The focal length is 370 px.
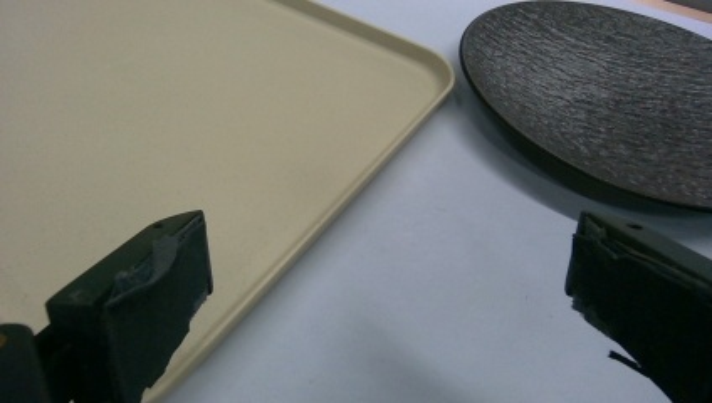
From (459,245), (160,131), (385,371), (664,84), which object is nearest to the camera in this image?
(385,371)

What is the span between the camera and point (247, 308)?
0.466 ft

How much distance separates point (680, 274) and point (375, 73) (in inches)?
8.42

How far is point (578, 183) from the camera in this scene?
0.659 ft

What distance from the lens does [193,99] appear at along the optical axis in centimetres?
22.1

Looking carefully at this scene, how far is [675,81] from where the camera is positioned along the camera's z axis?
253 millimetres

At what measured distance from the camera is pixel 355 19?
272mm

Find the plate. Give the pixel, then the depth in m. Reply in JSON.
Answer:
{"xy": [605, 93], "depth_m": 0.244}

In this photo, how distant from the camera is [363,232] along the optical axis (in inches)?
6.76

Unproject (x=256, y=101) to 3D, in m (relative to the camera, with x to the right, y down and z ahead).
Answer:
(-0.061, -0.061, 0.223)

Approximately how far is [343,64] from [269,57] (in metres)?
0.051

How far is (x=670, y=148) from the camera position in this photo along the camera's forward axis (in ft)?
0.692

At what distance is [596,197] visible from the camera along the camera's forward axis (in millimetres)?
196

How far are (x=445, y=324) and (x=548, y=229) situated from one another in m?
0.077

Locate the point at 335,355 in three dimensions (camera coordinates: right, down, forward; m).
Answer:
(-0.008, 0.058, 0.138)

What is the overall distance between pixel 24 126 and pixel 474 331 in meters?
0.254

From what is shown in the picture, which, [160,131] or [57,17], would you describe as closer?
[160,131]

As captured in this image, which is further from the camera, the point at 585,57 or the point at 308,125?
the point at 585,57
